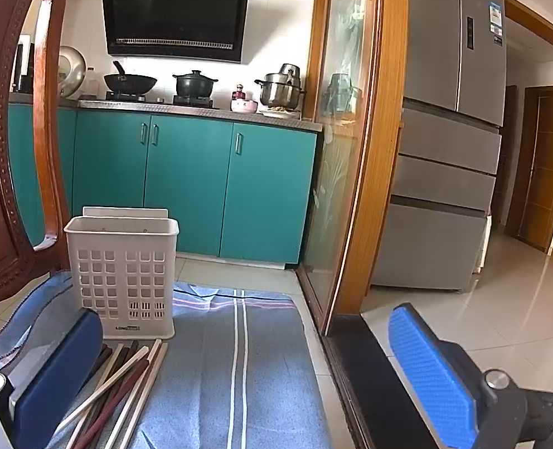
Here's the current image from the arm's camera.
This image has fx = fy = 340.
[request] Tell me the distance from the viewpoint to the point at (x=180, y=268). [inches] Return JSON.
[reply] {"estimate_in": 65.0}
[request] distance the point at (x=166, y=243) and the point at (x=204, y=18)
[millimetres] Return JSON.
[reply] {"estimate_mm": 1804}
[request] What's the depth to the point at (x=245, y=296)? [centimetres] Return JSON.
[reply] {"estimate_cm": 56.8}
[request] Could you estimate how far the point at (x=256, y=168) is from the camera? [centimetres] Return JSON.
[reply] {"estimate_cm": 166.6}
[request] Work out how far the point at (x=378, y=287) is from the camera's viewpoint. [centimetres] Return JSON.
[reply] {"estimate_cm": 176.1}
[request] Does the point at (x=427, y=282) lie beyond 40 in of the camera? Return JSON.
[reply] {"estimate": true}
